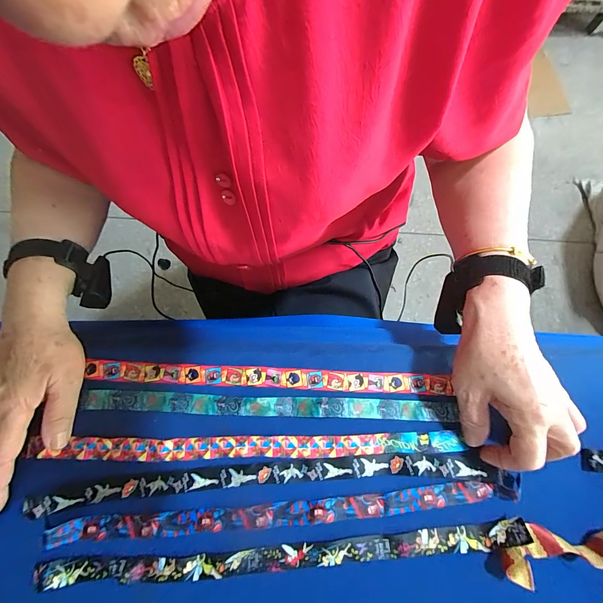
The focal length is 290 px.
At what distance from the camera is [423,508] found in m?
0.280

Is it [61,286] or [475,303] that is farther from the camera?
[61,286]

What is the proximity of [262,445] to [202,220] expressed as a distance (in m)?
0.222

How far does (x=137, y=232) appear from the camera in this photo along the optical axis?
1.124 meters

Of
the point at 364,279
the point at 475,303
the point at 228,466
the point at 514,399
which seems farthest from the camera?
the point at 364,279

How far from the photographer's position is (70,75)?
17.8 cm

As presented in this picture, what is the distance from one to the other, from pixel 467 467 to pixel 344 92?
13.24 inches

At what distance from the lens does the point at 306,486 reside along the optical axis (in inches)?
11.14

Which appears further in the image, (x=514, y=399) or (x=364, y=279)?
(x=364, y=279)

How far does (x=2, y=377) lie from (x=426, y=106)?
0.417 meters

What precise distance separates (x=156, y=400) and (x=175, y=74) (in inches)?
11.10

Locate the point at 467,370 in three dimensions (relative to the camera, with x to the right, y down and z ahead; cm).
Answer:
(14.3, 5.9, 25.1)

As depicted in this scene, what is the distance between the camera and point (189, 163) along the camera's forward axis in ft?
0.702

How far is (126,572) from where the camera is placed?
0.260m

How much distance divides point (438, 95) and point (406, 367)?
0.797 ft

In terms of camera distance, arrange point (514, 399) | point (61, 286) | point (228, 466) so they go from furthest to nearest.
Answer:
point (61, 286) → point (228, 466) → point (514, 399)

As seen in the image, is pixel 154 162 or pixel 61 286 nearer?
pixel 154 162

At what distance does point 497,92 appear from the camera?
20.9 cm

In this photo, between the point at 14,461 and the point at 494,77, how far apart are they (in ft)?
1.643

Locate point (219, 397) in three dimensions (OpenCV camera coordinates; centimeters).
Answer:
(-8.7, 10.1, 30.8)

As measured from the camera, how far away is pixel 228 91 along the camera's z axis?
17.3 cm

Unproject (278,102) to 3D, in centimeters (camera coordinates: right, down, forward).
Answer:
(-1.4, -12.2, 17.8)

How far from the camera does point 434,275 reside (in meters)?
1.102
